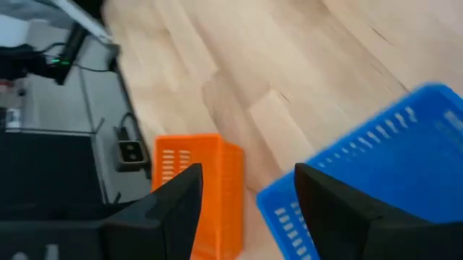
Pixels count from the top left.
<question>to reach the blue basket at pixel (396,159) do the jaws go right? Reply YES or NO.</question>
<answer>YES.</answer>
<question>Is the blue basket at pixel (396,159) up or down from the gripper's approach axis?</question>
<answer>Down.</answer>
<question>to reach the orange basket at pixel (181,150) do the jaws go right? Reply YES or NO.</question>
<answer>NO.</answer>
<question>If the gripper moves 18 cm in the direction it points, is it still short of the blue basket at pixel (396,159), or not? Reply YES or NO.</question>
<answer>NO.</answer>
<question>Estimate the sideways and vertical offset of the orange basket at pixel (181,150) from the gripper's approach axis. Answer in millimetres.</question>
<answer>Left: 78 mm, then down: 85 mm.</answer>
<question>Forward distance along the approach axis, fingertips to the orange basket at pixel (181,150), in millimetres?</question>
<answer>About 203 mm.</answer>
